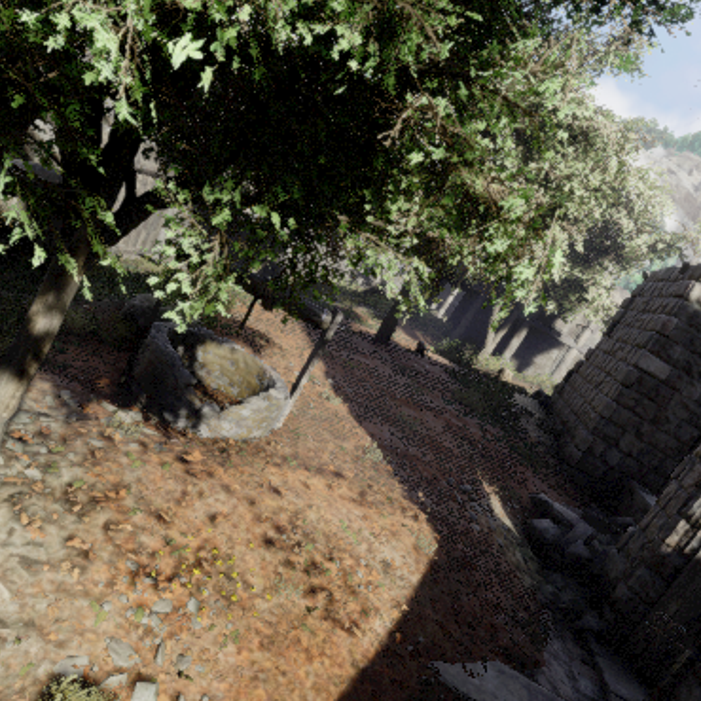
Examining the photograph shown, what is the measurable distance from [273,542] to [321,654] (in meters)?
1.17

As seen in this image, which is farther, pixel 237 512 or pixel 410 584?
pixel 410 584

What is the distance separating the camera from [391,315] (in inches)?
609

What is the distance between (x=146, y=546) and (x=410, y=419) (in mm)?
6489

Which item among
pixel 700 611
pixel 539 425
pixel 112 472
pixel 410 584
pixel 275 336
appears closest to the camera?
pixel 112 472

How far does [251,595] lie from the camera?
5.09m

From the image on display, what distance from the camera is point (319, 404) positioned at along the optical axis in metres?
10.0

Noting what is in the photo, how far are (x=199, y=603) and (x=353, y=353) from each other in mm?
9079

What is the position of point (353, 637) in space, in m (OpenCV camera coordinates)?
(0.02, 2.59, 5.20)

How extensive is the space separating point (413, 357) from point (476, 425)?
3459 mm

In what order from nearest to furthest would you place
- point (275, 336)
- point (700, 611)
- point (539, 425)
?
point (700, 611) → point (275, 336) → point (539, 425)

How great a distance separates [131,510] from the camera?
502cm

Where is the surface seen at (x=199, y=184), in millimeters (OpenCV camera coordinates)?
(-779, -836, 3252)

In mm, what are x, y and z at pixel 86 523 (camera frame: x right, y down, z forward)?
(-2192, 1454, 4910)

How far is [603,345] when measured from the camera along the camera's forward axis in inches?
650

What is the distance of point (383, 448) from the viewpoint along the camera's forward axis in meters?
9.32

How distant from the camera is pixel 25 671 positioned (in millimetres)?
3737

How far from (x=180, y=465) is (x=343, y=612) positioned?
7.08ft

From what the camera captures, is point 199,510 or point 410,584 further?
point 410,584

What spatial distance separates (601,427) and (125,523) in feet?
36.4

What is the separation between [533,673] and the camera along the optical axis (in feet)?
20.5

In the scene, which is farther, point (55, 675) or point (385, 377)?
point (385, 377)

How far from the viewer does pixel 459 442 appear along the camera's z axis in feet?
36.6
